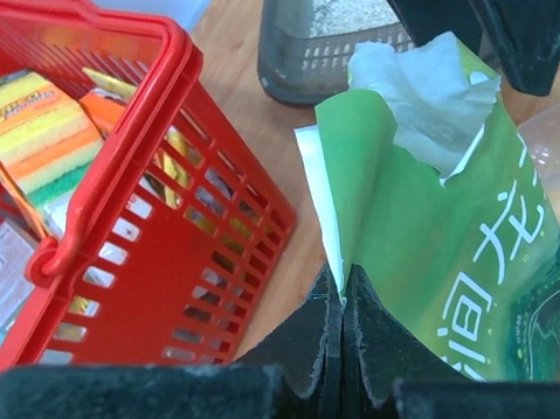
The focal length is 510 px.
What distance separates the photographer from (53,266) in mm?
259

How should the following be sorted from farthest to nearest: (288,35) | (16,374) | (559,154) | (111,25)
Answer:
(288,35) → (559,154) → (111,25) → (16,374)

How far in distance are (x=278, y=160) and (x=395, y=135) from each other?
0.35 metres

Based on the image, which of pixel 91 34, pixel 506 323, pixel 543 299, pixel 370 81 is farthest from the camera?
pixel 91 34

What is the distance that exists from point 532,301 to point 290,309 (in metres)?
0.25

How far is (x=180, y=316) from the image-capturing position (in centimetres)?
37.7

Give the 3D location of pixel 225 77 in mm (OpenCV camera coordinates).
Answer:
(-63, -159, 622)

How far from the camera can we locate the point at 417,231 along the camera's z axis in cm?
17.4

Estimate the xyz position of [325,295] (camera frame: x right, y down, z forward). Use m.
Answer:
(0.011, 0.020, 0.118)

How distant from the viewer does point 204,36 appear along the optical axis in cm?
66.8

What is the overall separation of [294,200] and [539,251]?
0.971 ft

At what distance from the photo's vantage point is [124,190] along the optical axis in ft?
0.93

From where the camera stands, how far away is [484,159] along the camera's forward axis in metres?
0.20

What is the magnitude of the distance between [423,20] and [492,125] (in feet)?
0.22

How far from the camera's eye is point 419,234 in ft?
0.57

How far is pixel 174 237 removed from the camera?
13.59 inches

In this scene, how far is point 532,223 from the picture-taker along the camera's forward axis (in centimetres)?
22.5

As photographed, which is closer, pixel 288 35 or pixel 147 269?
pixel 147 269

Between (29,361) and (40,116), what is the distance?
0.713 ft

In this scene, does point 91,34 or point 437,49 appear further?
point 91,34

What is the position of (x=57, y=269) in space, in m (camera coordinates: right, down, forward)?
(-0.106, 0.029, 0.260)

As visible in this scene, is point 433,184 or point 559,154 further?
point 559,154

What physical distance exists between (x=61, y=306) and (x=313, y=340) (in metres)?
0.22
